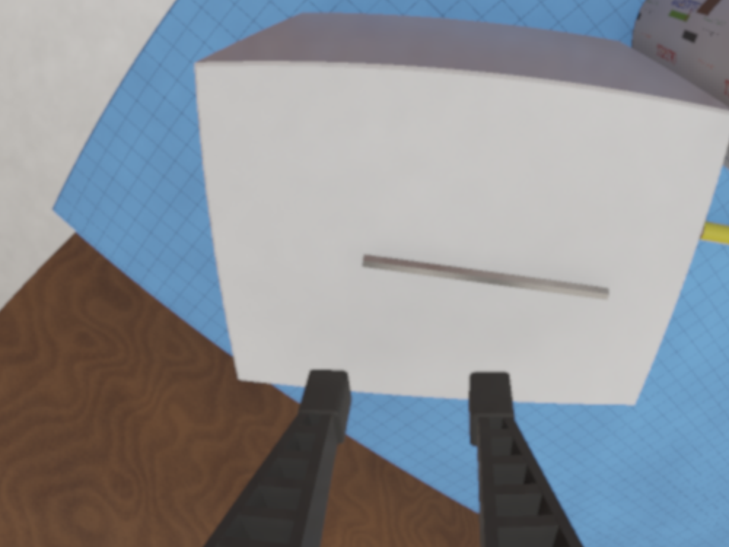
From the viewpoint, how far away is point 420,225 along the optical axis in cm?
12.4

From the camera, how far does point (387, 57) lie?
0.11m

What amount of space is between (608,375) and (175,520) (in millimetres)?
301

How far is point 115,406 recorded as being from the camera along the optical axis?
0.35 metres

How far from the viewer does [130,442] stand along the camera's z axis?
1.111ft

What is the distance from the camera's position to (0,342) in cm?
30.8

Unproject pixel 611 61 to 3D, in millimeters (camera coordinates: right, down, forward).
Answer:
(66, -59, 131)

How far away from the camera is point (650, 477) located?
314 millimetres

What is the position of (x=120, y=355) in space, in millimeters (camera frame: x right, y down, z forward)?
(-182, 59, 376)

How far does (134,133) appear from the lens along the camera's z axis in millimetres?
227

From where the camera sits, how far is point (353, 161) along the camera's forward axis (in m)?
0.12

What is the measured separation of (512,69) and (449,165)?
0.03 m

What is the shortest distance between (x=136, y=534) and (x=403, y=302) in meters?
0.28
